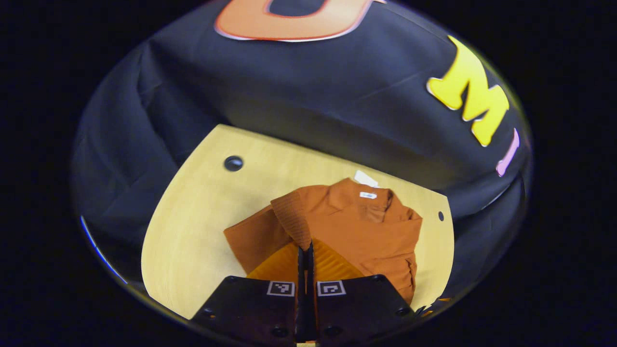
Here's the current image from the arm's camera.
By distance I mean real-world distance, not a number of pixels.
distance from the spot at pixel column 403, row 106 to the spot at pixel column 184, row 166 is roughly 0.569 m
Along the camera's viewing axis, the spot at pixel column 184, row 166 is 0.341 m out.
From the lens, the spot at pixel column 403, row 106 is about 0.235 m away.
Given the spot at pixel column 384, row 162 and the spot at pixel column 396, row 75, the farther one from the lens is the spot at pixel column 384, row 162.
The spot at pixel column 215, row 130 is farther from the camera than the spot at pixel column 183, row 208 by 0.164 m.
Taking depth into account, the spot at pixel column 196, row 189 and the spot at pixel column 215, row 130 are 0.250 m apart.
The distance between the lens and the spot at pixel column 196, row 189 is 0.315 m.
